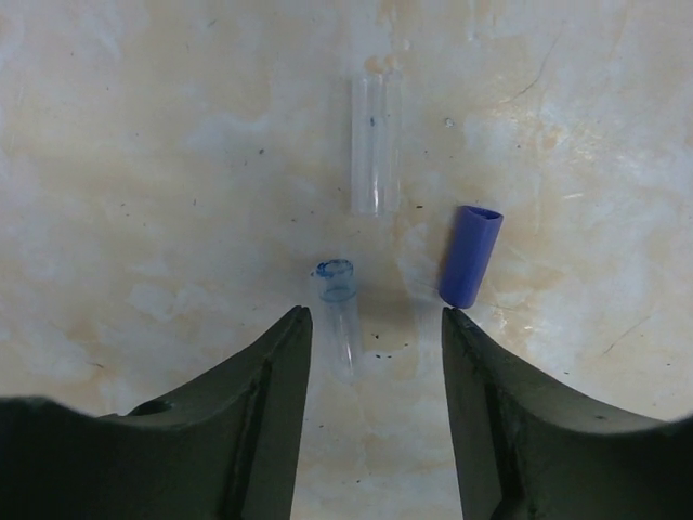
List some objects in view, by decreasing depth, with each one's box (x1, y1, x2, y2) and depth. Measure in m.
- clear tube with blue end: [313, 259, 363, 382], 0.156 m
- blue plastic tube: [439, 206, 504, 309], 0.138 m
- clear plastic tube: [350, 72, 402, 217], 0.134 m

